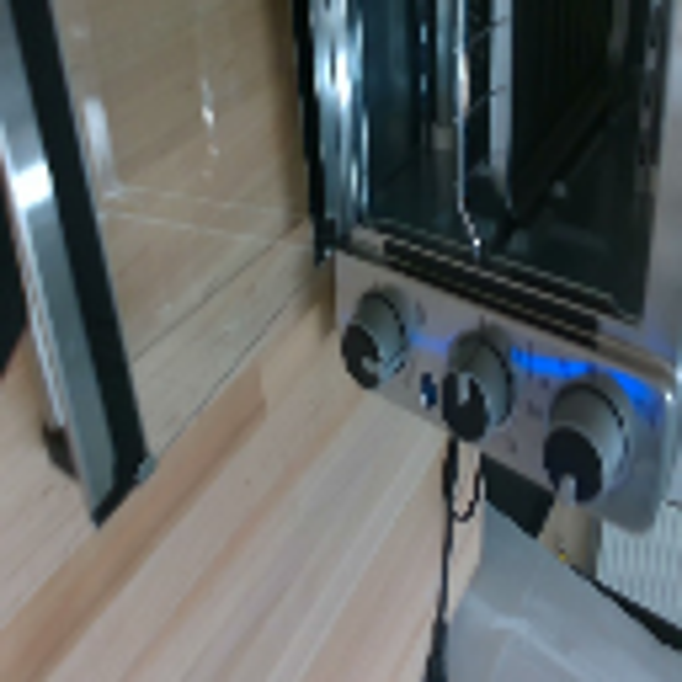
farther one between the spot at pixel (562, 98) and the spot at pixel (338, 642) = spot at pixel (338, 642)
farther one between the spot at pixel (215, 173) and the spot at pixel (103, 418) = spot at pixel (215, 173)
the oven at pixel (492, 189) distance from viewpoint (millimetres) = 371
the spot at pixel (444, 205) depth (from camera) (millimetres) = 389
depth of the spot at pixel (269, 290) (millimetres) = 383
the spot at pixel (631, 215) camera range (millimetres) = 357
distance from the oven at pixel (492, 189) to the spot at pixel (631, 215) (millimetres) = 73
